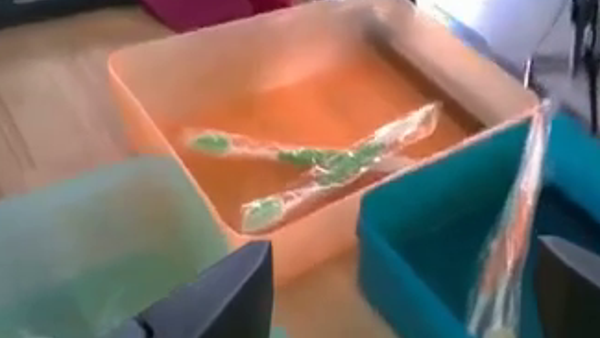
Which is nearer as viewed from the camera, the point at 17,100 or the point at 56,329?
the point at 56,329

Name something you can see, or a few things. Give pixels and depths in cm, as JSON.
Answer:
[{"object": "toothbrush", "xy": [510, 241], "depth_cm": 36.0}]

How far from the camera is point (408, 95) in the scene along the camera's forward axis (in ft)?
1.672

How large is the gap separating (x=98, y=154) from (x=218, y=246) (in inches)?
6.16

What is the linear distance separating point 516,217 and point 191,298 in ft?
1.056

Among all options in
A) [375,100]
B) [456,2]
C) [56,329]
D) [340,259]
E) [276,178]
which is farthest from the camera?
[456,2]

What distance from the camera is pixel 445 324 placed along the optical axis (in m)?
0.294

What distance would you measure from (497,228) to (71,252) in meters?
0.255

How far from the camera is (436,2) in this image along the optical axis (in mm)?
2362

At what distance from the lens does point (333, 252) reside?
37.6cm

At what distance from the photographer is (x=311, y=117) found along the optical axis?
48.0 cm

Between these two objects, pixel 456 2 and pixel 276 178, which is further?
pixel 456 2

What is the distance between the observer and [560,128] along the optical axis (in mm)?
406

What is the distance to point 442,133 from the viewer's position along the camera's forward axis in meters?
0.472

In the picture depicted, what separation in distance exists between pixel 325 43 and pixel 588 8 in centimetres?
153.0

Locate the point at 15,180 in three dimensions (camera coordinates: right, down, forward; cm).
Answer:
(-18.3, 0.7, 40.7)

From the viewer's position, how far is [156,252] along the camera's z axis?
0.374 metres

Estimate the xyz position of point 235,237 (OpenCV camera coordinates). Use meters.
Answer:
(-0.031, 0.034, 0.307)
